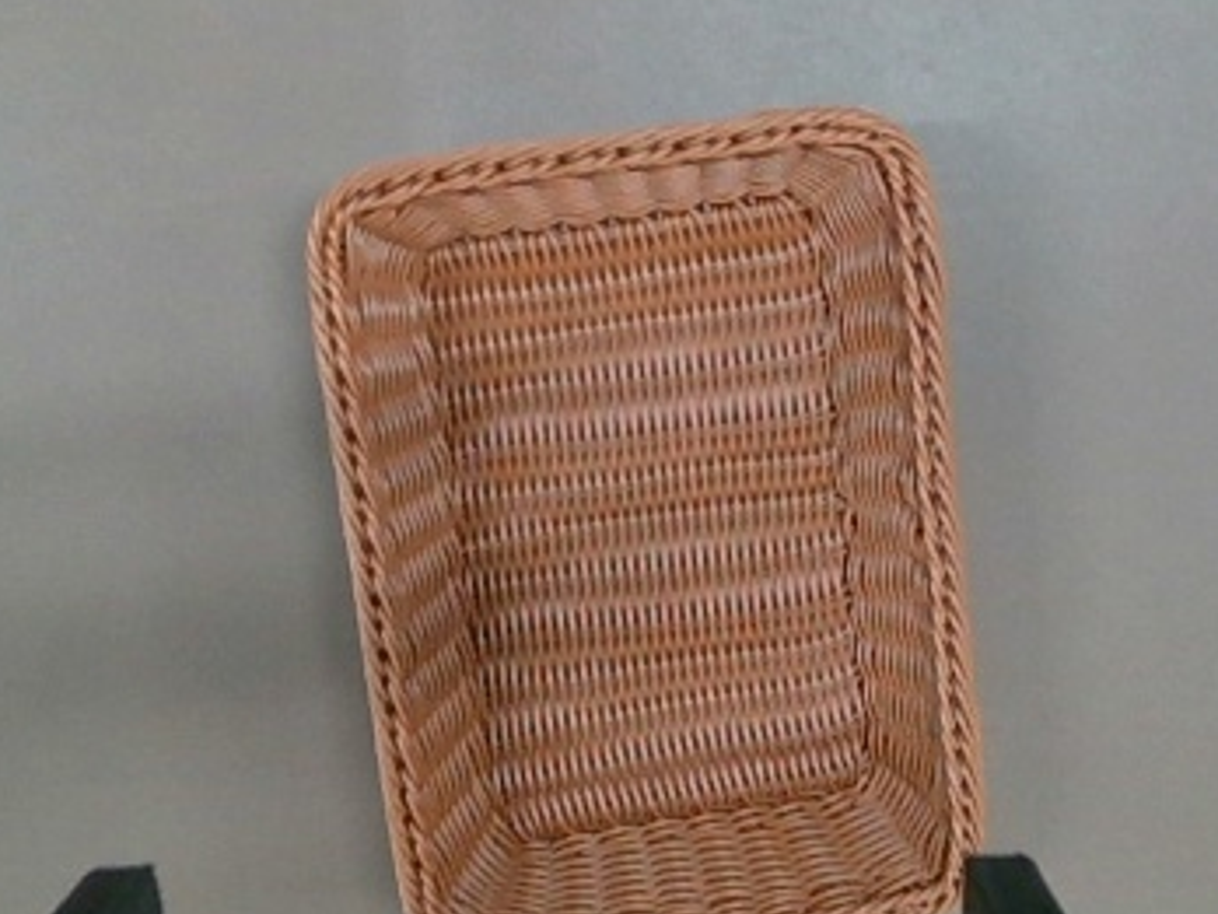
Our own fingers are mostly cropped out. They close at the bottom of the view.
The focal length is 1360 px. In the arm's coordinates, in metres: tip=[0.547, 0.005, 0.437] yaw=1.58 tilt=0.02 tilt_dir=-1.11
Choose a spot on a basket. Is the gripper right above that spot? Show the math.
Basket: at (635, 386)
Spot straight below the gripper: (638, 406)
Gap right in the picture ≈ -0.001 m
Gap up in the picture ≈ 0.008 m
Picture right, in the arm's axes = (cos(yaw), sin(yaw)) = (cos(1.58), sin(1.58)) = (-0.009, 1.000)
Picture up, in the arm's axes = (-sin(yaw), cos(yaw)) = (-1.000, -0.009)
Move = gap right × picture right + gap up × picture up = -0.001 × (-0.009, 1.000) + 0.008 × (-1.000, -0.009) = (-0.008, -0.001) m
Goal = tip + move = (0.547, 0.005) + (-0.008, -0.001) = (0.539, 0.004) m
Distance to move = √((-0.008)² + (-0.001)²) = 0.008 m
Lined up (within 0.02 m)? 0.008 < 0.02, so yes
